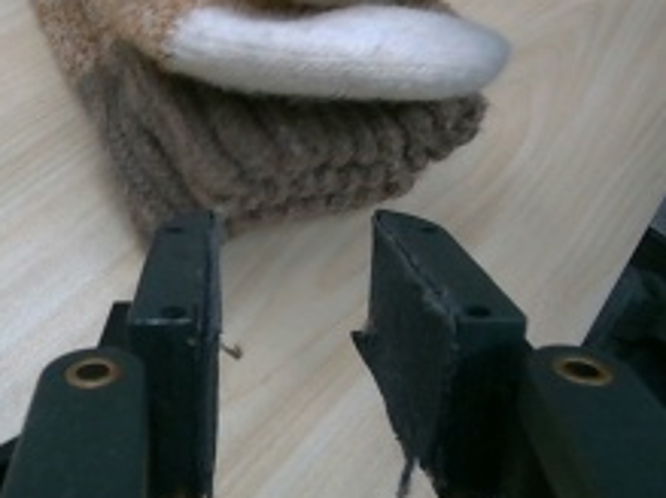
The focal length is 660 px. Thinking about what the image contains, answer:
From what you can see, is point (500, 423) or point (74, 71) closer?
point (500, 423)

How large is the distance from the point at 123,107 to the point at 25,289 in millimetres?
54

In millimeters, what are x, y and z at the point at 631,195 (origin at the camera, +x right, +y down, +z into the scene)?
(102, -19, 244)

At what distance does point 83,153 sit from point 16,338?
58 millimetres

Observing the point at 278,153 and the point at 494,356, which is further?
the point at 278,153

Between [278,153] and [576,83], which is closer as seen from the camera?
[278,153]

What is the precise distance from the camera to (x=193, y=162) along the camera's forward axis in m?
0.153

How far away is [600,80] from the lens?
0.894 ft

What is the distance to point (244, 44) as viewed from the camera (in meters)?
0.129

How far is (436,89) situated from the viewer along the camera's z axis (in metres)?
0.142

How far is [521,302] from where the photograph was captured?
204mm

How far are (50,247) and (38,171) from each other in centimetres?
2.4

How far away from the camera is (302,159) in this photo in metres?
0.155

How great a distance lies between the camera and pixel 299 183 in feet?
0.542

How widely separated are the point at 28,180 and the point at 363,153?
0.295ft

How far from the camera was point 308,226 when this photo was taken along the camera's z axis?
0.190 m

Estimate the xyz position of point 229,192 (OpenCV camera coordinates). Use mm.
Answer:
(-25, -14, 156)

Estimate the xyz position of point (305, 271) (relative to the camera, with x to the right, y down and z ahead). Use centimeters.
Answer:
(-0.8, 0.6, 18.3)

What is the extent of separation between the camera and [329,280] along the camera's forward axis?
0.603 ft

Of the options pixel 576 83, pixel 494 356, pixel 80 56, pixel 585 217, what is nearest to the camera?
pixel 494 356

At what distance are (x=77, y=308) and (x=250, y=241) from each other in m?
0.050

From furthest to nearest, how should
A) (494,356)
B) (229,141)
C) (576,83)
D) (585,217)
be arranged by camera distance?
(576,83) → (585,217) → (229,141) → (494,356)

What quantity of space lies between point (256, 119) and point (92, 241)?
0.179 ft
